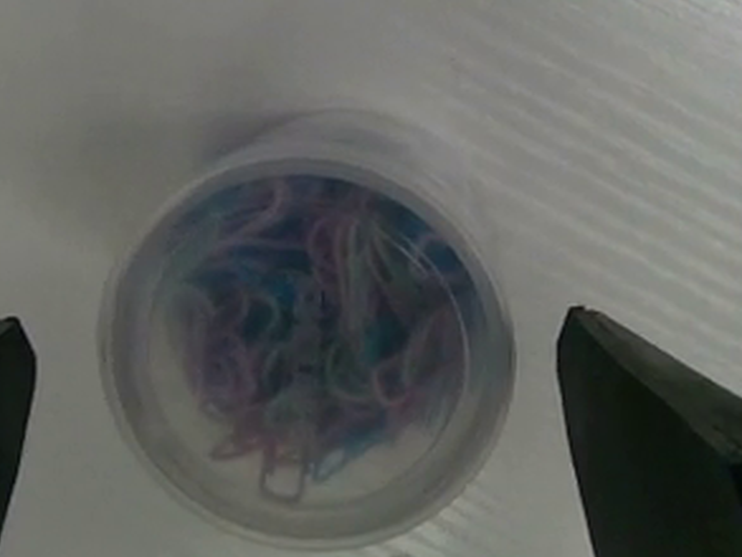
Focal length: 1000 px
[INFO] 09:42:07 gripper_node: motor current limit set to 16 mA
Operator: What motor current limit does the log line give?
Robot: 16 mA
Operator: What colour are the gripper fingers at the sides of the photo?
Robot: The gripper fingers are black.
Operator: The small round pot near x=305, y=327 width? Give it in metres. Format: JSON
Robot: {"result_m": 0.057}
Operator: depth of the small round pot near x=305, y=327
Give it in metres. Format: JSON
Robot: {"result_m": 0.148}
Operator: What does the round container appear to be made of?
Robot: It looks like it is made of clear plastic.
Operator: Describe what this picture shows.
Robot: A round, see-through container of colourful paper clips sits on a pale surface, with dark gripper fingers at the left and right edges.
